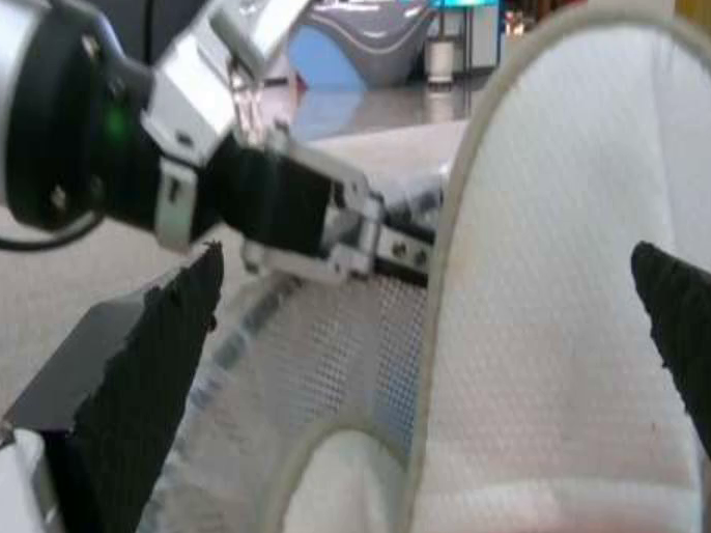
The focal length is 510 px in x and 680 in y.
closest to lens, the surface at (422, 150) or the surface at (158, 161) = surface at (158, 161)
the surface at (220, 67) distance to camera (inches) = 7.2
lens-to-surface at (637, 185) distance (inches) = 6.5
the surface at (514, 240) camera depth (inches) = 6.8
